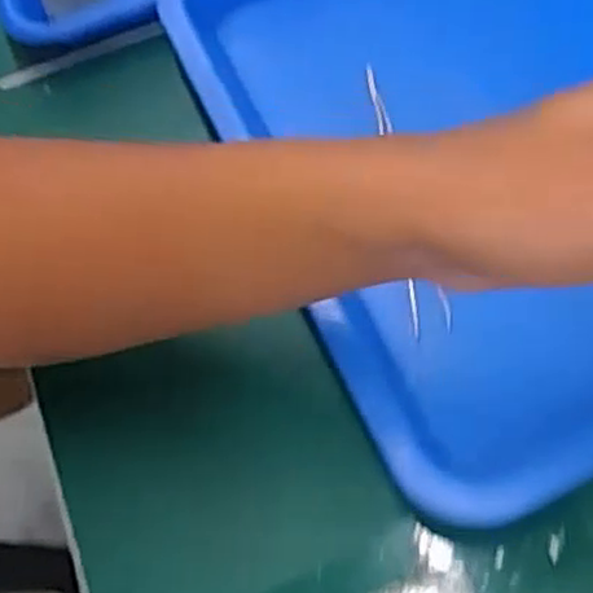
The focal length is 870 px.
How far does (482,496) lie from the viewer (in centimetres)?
32.3

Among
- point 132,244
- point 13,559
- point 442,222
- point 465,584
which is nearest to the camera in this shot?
point 442,222

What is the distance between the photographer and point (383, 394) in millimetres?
363

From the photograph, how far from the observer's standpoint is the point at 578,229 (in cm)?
20.5

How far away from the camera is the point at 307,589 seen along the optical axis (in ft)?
1.139

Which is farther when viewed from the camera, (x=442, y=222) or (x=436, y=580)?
(x=436, y=580)

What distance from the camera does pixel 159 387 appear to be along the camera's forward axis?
40.8 centimetres

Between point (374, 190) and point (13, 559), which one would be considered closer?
point (374, 190)

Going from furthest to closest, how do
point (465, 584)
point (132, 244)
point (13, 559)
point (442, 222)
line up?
point (13, 559)
point (465, 584)
point (132, 244)
point (442, 222)

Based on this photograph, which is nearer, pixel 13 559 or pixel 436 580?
pixel 436 580

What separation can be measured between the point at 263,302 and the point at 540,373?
0.416 ft

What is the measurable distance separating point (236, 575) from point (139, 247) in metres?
0.140

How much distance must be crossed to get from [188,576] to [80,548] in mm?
47

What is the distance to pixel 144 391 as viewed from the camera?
0.408 m

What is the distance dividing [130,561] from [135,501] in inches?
0.98

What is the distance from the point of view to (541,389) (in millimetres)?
350

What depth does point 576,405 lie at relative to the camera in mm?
338

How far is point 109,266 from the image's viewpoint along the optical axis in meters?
0.306

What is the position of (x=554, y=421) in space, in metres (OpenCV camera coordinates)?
(0.102, 0.049, 0.337)

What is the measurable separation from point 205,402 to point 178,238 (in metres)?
0.126

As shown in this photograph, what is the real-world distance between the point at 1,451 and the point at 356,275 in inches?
13.24

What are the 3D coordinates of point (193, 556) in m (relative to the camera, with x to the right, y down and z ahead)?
(-0.039, 0.103, 0.364)

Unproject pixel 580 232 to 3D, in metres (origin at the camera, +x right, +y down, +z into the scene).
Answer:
(0.069, -0.016, 0.204)
